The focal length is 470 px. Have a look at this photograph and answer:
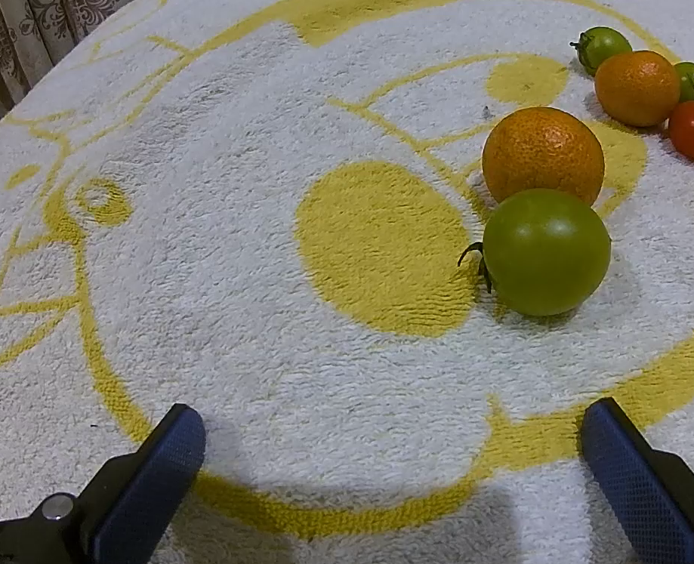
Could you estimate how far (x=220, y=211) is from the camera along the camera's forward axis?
0.528 feet

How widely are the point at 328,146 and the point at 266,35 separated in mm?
115

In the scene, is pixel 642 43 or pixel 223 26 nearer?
pixel 642 43

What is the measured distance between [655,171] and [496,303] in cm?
9.5

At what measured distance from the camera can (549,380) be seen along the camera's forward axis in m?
0.112

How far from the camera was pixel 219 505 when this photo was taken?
0.103 m

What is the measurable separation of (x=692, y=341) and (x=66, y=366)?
0.639ft

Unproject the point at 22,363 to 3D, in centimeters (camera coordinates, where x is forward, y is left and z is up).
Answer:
(13.3, 11.5, -2.9)

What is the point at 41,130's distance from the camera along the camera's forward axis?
0.229 m

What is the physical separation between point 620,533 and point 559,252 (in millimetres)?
71

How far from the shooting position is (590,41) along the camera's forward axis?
18.3 cm

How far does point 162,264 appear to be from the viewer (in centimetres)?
15.0

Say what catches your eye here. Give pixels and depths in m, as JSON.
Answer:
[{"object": "towel", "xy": [261, 140], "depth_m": 0.182}, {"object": "orange", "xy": [542, 156], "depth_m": 0.119}, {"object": "large green tomato", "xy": [546, 251], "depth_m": 0.104}]

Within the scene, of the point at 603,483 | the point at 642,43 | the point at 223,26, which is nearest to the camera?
the point at 603,483

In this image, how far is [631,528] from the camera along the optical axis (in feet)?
0.234

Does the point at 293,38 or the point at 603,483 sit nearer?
the point at 603,483

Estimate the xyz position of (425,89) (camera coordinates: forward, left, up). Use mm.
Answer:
(196, -34, 87)

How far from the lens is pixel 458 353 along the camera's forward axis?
12.0cm
